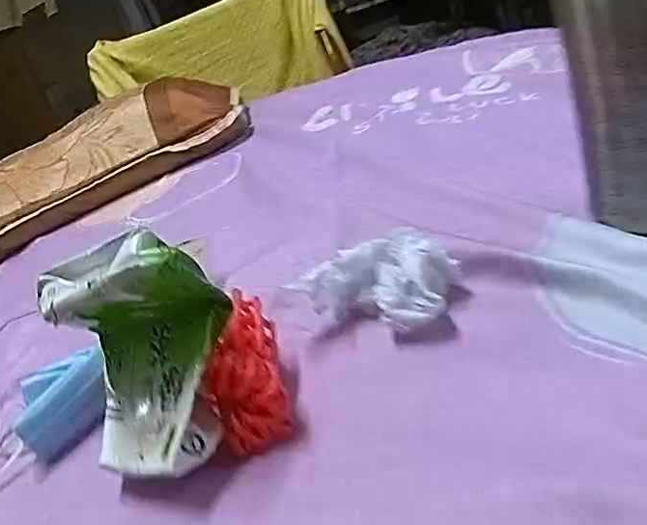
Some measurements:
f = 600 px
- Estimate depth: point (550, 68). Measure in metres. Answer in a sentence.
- Point (550, 68) has a depth from the camera of 0.605 metres.
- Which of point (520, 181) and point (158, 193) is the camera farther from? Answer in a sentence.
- Given point (520, 181) and point (158, 193), the farther one from the lens is point (158, 193).
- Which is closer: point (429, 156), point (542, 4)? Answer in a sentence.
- Out of point (429, 156) and point (542, 4), closest to the camera is point (429, 156).
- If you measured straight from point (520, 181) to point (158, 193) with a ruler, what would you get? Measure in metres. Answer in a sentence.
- The Euclidean distance from point (520, 181) to point (158, 193) measures 0.440 metres.
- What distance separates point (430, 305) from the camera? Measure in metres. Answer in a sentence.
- The camera sees point (430, 305) at a depth of 0.271 metres.
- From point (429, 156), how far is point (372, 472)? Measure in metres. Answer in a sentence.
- The direct distance between point (429, 156) and point (372, 472) works out to 0.319 metres.
